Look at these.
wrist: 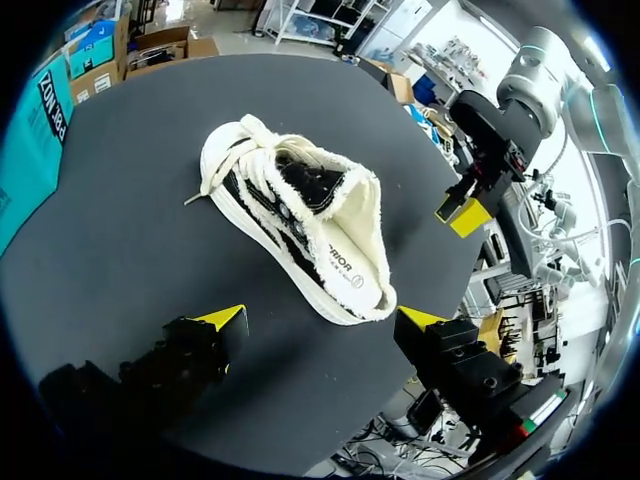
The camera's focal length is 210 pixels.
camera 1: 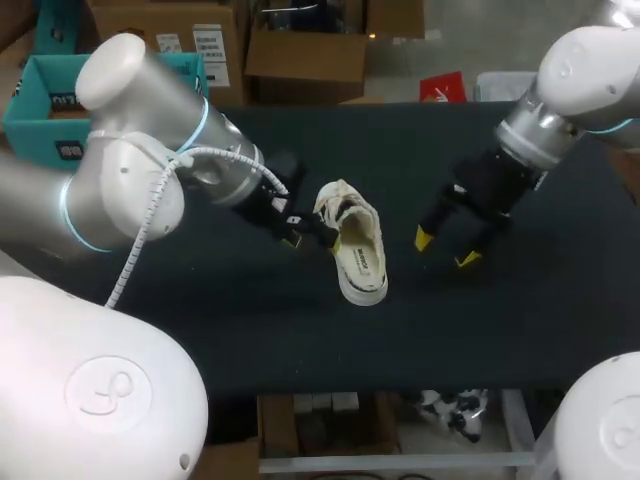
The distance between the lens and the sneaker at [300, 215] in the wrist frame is 5.1 inches.
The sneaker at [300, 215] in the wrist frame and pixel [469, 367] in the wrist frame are 4.7 inches apart.
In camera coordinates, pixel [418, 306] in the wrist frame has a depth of 10.6 inches.
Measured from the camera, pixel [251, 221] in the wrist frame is 7.4 inches away.
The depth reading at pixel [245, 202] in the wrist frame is 6.6 inches.
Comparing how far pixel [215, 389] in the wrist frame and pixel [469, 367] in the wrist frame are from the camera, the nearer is pixel [469, 367] in the wrist frame.
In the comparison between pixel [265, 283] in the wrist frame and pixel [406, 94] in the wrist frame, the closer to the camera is pixel [265, 283] in the wrist frame.
